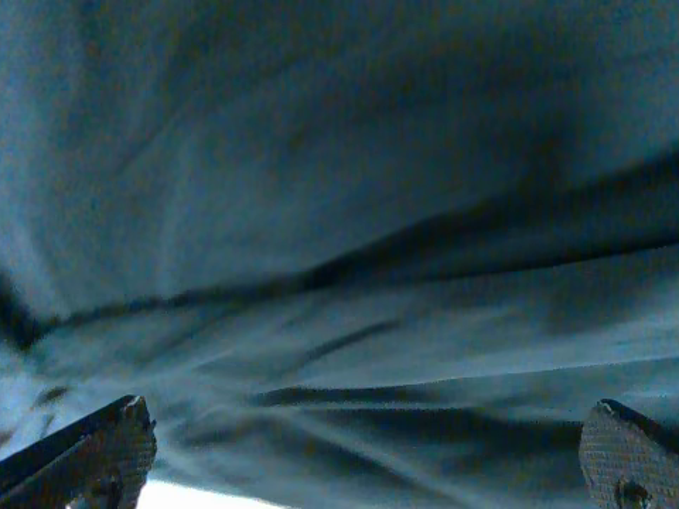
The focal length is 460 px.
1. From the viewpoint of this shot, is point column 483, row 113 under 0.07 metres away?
No.
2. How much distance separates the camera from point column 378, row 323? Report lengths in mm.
180 millimetres.
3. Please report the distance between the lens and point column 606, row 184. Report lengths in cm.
12.3 centimetres.
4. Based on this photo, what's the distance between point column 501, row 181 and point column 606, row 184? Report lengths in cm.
2.9 centimetres.
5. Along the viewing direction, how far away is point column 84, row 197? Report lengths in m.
0.280 metres.
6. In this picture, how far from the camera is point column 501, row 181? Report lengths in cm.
13.9 centimetres.
